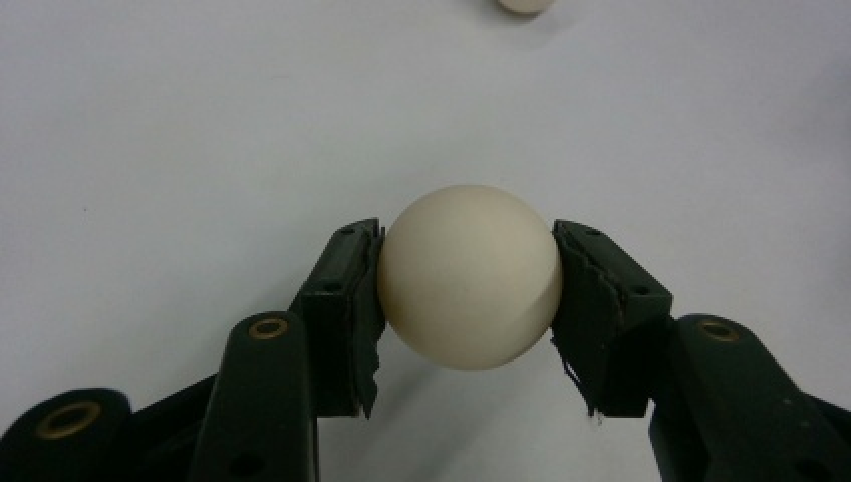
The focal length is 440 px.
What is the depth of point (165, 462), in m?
0.061
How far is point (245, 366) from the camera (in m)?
0.063
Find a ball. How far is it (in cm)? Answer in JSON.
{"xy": [468, 258], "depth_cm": 7.3}
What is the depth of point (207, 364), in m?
0.136
